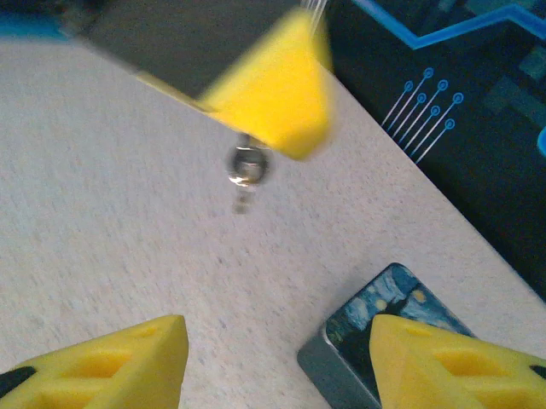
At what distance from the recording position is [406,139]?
65.0 centimetres

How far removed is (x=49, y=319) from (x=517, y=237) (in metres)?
0.62

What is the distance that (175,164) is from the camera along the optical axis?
44.1cm

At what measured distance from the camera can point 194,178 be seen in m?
0.43

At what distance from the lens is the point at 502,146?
1.682ft

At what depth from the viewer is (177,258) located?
35.6 centimetres

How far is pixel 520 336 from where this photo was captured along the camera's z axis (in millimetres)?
430

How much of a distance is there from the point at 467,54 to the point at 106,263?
0.60m

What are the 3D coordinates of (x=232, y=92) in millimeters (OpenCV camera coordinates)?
(-10, -28, 82)

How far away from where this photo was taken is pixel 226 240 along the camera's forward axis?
0.39 m

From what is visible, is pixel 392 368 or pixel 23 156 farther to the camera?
pixel 23 156

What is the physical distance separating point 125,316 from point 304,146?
276 mm

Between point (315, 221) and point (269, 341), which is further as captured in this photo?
point (315, 221)

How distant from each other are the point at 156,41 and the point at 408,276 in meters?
0.32

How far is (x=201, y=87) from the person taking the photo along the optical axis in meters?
0.08

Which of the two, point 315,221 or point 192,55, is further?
point 315,221

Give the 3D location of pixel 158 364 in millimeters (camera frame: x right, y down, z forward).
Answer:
(-26, 35, 73)

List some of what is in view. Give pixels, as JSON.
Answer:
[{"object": "padlock", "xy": [248, 164]}, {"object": "key", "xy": [243, 204]}]
